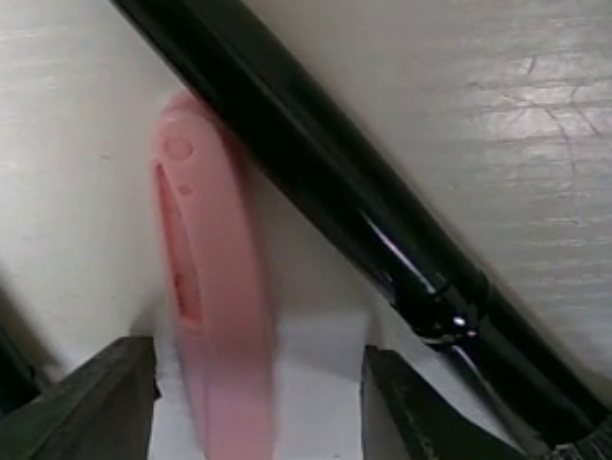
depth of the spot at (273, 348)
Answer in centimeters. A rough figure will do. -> 15
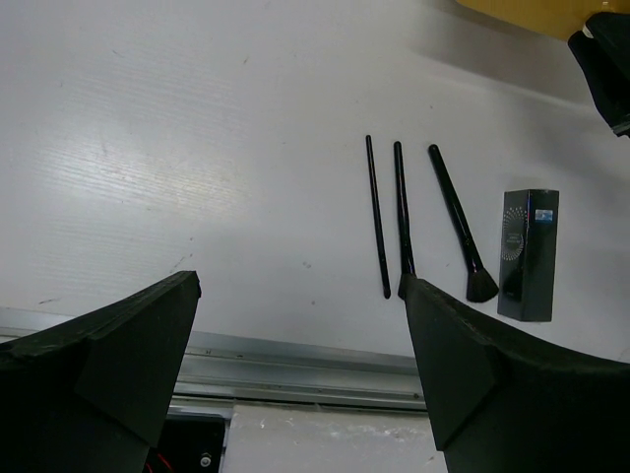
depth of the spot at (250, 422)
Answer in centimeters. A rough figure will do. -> 39
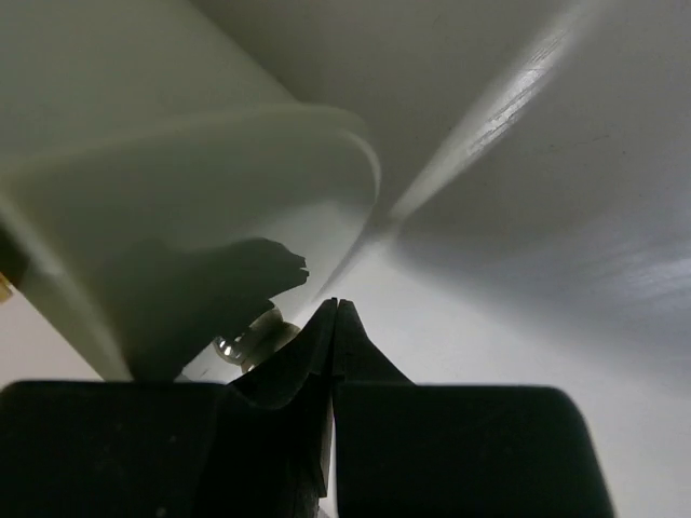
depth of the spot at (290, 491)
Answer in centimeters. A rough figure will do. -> 6
